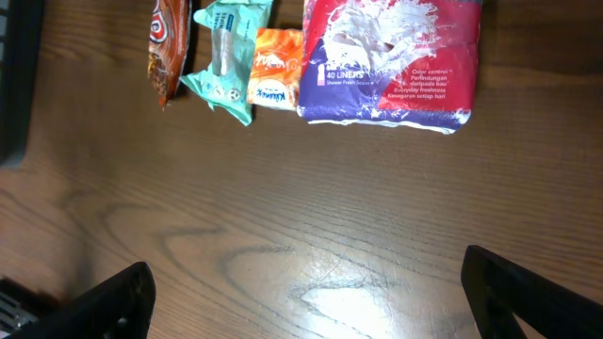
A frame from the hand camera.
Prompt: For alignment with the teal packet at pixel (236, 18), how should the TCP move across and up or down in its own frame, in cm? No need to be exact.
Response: The gripper should go 6 centimetres to the left and 8 centimetres up.

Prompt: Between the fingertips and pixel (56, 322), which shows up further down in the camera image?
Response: Pixel (56, 322) is further down in the camera image.

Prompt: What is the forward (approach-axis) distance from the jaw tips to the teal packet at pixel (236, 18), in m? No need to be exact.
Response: I'd say 0.25 metres.

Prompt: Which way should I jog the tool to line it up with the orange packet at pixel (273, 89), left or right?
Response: Left, no doubt.

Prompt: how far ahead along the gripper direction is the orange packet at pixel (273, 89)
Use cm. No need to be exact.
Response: Around 21 centimetres forward.

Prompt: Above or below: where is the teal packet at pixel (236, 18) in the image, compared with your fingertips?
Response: The teal packet at pixel (236, 18) appears above the fingertips in the image.

